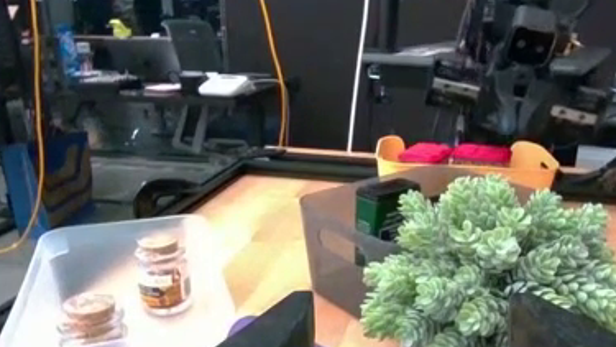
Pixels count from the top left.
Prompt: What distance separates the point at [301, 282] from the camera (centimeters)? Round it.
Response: 49 cm

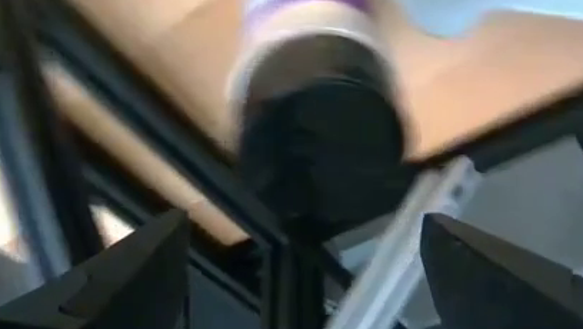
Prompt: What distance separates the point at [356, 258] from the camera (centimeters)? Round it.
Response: 29 cm

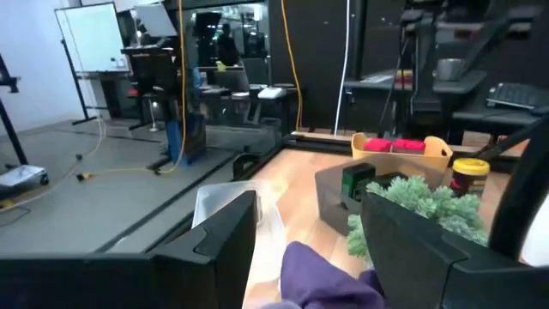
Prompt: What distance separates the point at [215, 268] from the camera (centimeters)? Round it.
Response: 6 cm

